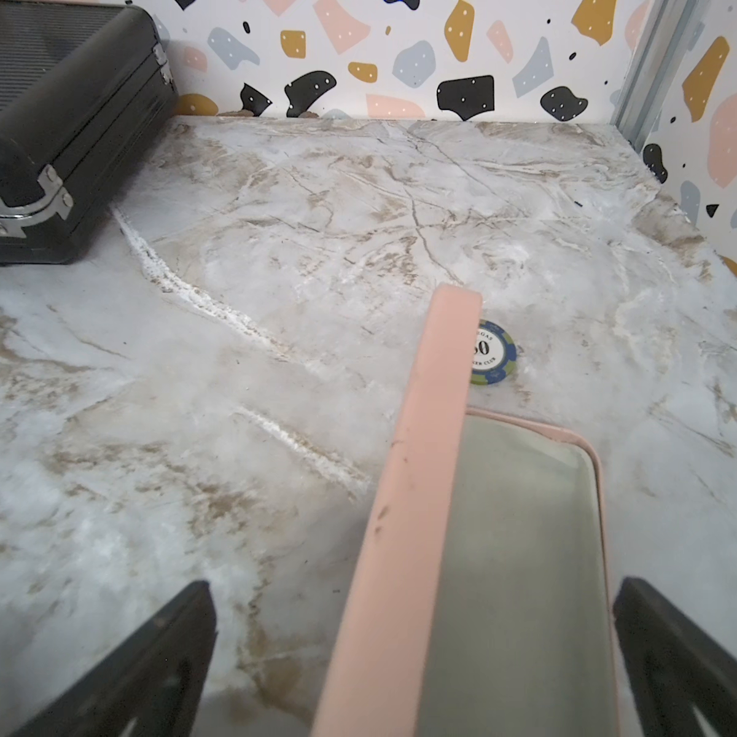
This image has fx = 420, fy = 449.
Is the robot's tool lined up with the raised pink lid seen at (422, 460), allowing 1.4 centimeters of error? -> No
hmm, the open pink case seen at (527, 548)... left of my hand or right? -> Right
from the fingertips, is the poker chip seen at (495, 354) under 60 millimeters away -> No
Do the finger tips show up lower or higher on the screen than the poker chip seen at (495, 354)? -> Lower
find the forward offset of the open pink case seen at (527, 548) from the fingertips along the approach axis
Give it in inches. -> 2.0 inches
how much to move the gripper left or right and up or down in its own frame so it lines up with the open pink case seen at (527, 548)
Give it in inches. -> Right by 1.6 inches; down by 1.6 inches
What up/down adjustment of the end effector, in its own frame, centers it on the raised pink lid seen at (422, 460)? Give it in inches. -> Up by 1.3 inches
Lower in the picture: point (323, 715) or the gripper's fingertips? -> Point (323, 715)
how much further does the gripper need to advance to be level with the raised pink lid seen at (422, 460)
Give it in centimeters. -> 0.7 centimeters
